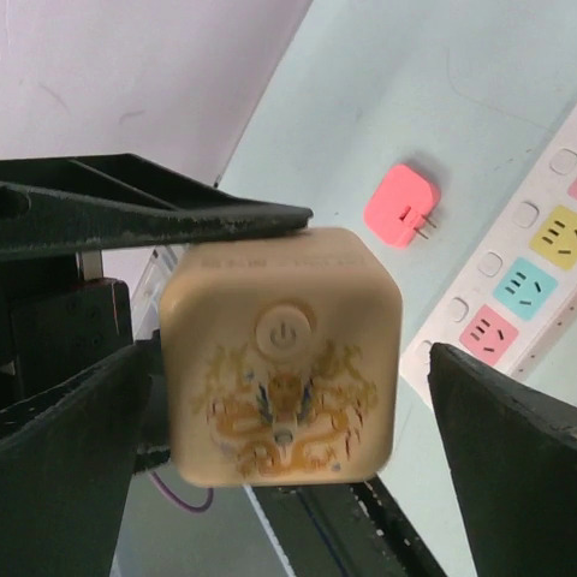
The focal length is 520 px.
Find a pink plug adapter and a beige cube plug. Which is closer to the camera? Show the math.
Pink plug adapter: pixel (400, 204), depth ≈ 46.1 cm
Beige cube plug: pixel (280, 307), depth ≈ 11.4 cm
Compare the depths: 11.4 < 46.1
Closer: beige cube plug
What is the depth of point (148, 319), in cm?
81.1
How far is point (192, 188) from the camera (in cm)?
17.1
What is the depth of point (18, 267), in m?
0.17
